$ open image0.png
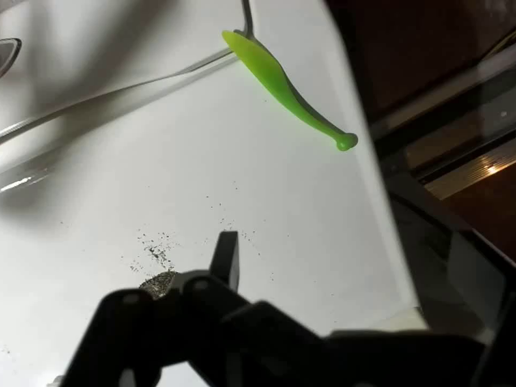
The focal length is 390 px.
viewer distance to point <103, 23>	39.6 cm.
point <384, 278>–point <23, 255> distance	44.5 cm.
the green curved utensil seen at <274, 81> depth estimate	39.8 cm.
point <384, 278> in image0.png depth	53.9 cm.
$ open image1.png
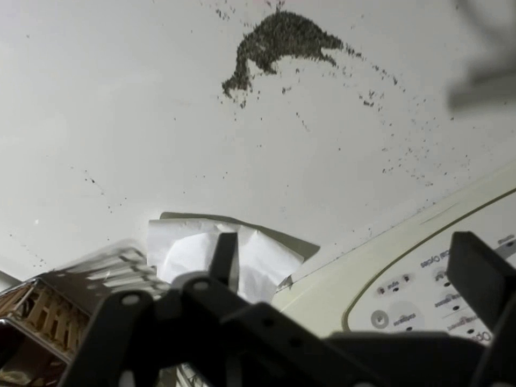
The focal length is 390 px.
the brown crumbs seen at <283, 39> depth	30.1 cm.
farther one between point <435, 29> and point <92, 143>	Point <92, 143>.
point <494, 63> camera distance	31.3 cm.
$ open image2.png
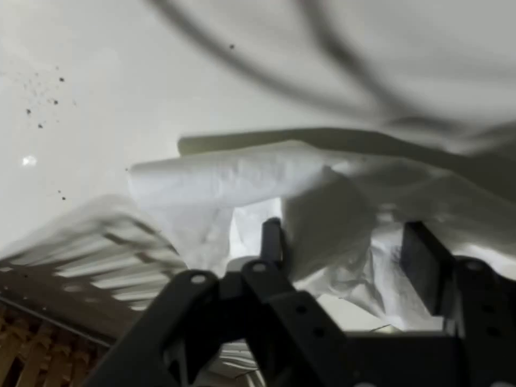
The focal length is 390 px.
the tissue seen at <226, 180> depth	14.2 cm.
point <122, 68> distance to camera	12.8 cm.
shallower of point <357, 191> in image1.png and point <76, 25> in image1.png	Point <76, 25> in image1.png.
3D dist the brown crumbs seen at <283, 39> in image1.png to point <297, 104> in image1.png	5.4 cm.
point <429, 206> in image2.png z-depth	14.7 cm.
